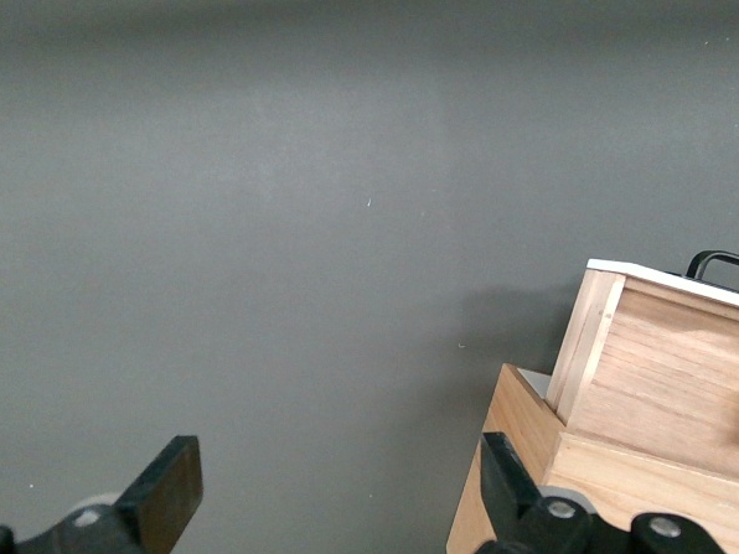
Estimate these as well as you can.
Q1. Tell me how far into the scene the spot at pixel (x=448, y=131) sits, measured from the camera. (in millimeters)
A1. Its depth is about 556 millimeters.

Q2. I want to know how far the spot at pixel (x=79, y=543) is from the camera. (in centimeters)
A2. That's 9.7 centimeters.

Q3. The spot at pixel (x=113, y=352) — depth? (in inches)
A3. 24.0 inches.

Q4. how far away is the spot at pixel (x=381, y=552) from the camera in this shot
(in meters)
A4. It's 0.624 meters away.

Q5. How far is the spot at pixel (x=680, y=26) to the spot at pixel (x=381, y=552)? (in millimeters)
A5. About 726 millimeters apart.

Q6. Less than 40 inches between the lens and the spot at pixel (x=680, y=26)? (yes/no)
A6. yes

